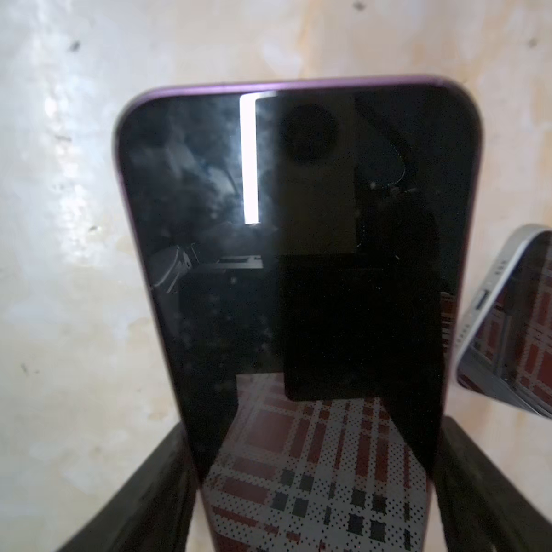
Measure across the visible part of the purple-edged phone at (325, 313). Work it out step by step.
Physical size ≈ 7.3 cm
Opposite edges: (155, 314), (451, 313)
Apparent size = √((451 − 155)² + (314 − 313)²) = 296 px
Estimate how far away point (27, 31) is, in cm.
7.1
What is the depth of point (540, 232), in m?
0.129
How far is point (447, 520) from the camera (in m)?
0.084
